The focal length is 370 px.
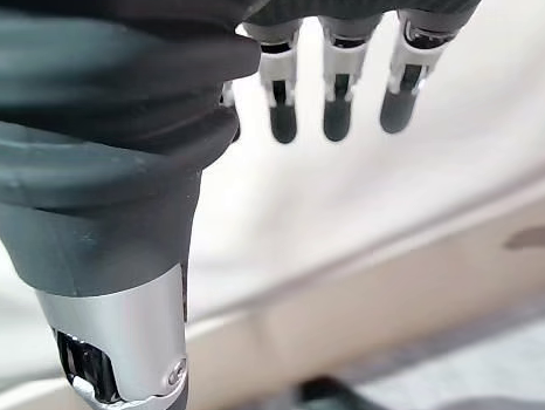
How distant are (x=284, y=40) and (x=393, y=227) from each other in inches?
11.51

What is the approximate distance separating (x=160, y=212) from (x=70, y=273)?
0.018m

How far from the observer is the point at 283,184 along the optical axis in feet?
1.063

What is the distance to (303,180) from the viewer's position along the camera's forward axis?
325 mm

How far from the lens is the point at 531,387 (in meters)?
0.518

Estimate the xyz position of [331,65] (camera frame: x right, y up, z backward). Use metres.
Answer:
(0.023, 0.054, -0.148)

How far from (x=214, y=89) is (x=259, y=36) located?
0.068m

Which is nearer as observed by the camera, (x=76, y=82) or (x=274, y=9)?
(x=76, y=82)

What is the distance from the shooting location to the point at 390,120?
17.6cm

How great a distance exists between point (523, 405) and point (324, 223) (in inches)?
17.46

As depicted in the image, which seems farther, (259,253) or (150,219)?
(259,253)

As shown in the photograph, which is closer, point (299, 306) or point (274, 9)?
point (274, 9)

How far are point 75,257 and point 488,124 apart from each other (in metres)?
0.347

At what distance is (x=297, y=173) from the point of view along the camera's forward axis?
0.322 meters

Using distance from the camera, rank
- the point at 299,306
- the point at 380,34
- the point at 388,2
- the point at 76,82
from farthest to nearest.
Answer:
the point at 299,306, the point at 380,34, the point at 388,2, the point at 76,82

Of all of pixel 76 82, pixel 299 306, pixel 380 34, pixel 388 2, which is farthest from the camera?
pixel 299 306

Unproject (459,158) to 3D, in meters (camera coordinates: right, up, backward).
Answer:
(0.171, 0.042, -0.340)

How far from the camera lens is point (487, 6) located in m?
0.276

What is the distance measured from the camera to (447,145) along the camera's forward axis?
32.8cm

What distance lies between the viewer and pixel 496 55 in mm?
288

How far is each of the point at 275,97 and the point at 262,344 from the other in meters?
0.327

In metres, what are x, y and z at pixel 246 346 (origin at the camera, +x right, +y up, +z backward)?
(-0.030, -0.162, -0.417)

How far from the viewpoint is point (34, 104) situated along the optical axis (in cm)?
5.2
